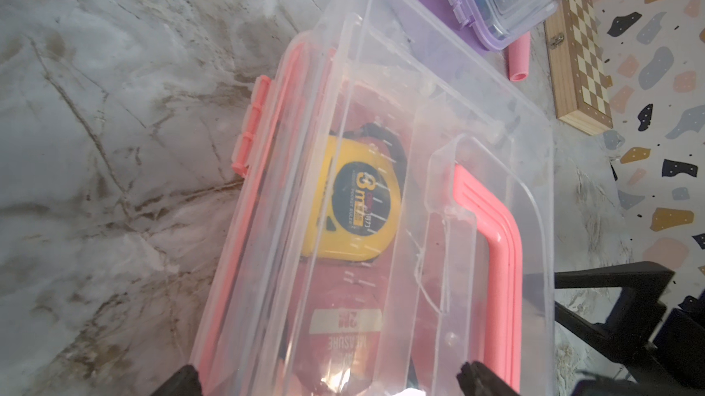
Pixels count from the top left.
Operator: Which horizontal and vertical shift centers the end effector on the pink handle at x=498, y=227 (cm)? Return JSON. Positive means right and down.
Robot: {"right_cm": 7.5, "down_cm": -2.9}
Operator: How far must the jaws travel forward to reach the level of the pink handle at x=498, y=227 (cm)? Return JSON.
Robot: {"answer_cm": 4.9}
